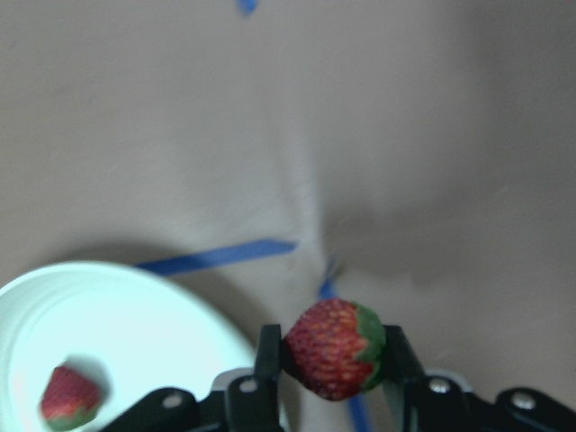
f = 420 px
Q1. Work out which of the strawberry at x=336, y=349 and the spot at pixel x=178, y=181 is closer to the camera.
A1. The strawberry at x=336, y=349.

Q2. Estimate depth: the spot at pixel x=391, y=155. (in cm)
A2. 20.7 cm.

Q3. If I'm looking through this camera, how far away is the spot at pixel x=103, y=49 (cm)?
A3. 22.5 cm.

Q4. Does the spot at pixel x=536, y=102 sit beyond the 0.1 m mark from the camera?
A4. Yes.

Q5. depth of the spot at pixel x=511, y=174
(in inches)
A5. 7.9 in.

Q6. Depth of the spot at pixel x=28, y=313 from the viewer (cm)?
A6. 24.7 cm.

